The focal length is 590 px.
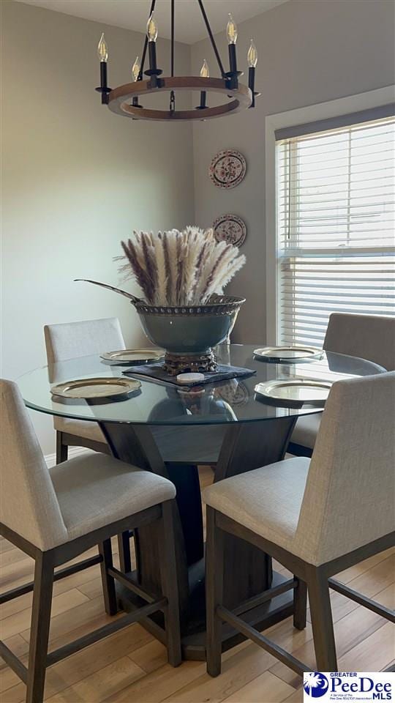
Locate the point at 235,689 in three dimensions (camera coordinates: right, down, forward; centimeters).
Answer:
(12, 105, 184)

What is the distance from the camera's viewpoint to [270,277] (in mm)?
3680

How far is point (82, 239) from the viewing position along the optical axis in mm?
3600

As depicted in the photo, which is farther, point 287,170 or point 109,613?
point 287,170

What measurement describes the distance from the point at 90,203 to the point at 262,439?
2.18 metres

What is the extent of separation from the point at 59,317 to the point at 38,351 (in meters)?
0.25

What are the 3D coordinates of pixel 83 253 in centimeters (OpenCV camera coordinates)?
(-70, -60, 361)

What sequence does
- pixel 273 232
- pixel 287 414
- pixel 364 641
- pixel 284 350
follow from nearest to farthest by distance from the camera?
pixel 287 414 → pixel 364 641 → pixel 284 350 → pixel 273 232

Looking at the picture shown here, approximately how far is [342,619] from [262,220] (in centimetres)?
235

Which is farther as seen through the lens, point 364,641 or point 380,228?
point 380,228

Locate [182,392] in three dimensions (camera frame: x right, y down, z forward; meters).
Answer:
(-0.05, 0.14, 1.93)

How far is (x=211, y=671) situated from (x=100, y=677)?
0.36 meters

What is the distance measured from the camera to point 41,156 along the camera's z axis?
3363mm

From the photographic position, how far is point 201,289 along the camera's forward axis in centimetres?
205

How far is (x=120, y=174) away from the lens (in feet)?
12.2

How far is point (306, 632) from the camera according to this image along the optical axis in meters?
2.10

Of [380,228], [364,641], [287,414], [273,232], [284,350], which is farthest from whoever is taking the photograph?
[273,232]

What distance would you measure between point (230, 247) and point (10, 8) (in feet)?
6.98

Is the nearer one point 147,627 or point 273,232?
point 147,627

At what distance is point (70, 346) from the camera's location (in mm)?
2871

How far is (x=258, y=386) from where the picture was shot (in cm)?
195

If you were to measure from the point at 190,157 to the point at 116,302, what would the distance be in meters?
1.16

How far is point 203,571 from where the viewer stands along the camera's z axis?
228 cm
